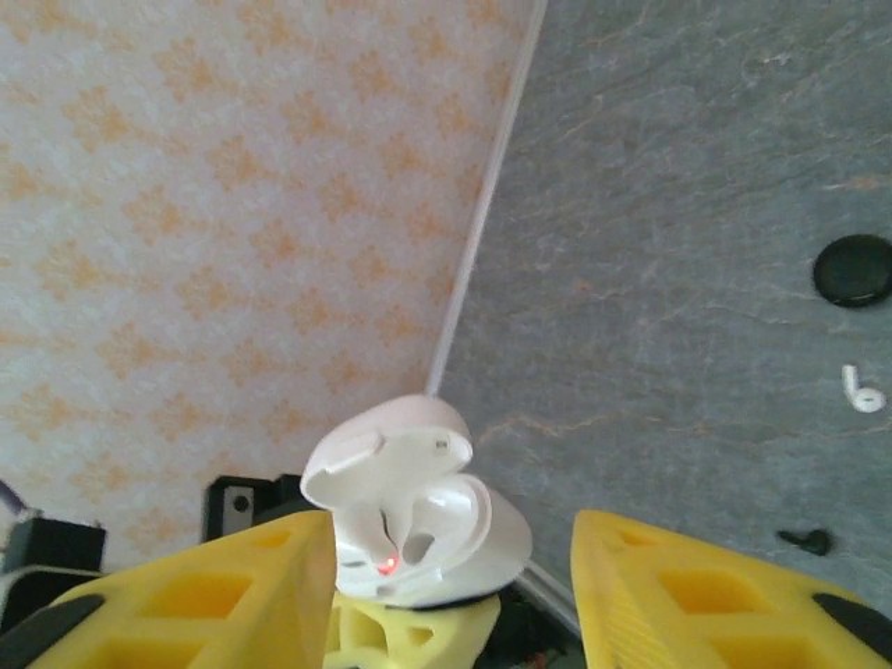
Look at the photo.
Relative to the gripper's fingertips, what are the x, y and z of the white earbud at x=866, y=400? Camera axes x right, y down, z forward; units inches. 10.7, 0.4, 10.2
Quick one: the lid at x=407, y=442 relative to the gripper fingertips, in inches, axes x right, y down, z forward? -0.4, -0.4, 1.1
